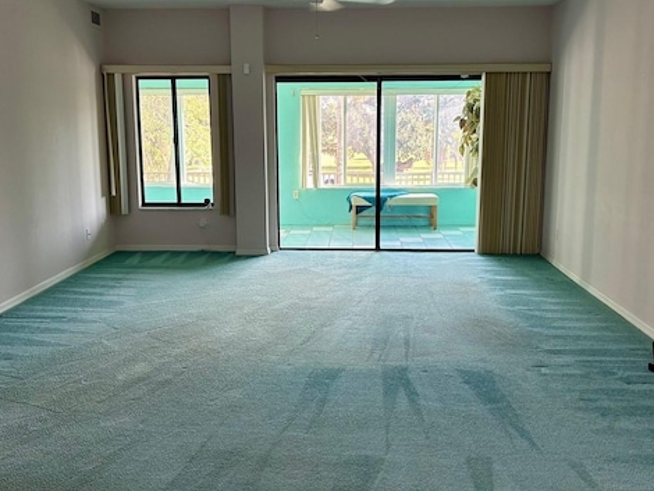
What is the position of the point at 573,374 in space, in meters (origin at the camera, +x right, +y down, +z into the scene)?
(1.42, 0.74, 3.46)

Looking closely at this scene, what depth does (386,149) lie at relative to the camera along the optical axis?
366 inches

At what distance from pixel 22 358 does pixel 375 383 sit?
2.21 metres

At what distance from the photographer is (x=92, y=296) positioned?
5144 mm

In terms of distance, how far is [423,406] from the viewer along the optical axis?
10.1 ft

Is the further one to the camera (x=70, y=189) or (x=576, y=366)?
(x=70, y=189)

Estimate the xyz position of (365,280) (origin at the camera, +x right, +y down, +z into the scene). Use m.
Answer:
(0.36, 0.33, 5.68)

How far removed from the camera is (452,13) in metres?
6.43

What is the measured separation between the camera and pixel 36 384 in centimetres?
340

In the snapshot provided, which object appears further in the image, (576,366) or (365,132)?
(365,132)

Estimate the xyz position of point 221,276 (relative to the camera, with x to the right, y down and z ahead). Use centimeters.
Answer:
(-102, 30, 587)

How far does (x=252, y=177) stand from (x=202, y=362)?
3.34 meters

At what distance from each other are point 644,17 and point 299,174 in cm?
570

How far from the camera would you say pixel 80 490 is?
95.0 inches

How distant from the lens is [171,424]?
2934 mm

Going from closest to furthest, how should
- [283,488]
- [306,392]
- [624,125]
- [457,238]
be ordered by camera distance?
[283,488] < [306,392] < [624,125] < [457,238]

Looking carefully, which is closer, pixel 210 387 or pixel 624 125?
pixel 210 387

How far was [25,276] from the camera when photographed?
5.12m

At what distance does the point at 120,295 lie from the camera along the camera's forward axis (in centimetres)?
519

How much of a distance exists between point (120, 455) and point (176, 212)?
4.61 m

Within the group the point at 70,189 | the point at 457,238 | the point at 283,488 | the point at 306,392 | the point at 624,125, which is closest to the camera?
the point at 283,488

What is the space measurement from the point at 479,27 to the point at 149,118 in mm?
3863

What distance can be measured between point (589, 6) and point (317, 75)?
2853mm
